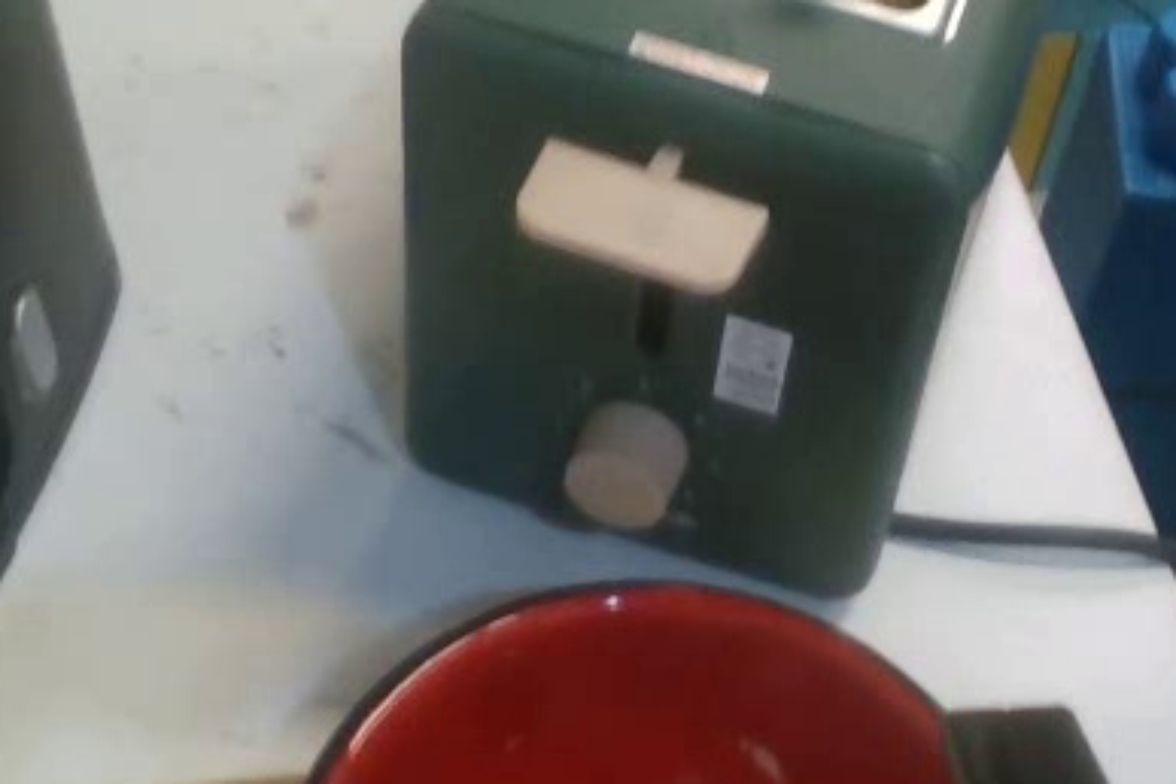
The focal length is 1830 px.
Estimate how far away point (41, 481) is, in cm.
49.2
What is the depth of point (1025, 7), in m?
0.425
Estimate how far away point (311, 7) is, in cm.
63.8
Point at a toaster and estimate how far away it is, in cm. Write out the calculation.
Position in the image: (700, 174)
Opposite edges: (413, 21), (979, 197)
Apparent size = √((979 − 413)² + (197 − 21)²) = 593 px
Real size ≈ 12.5 cm
Depth = focal length × real size ÷ apparent size = 1830 × 12.5 ÷ 593 = 38.6 cm
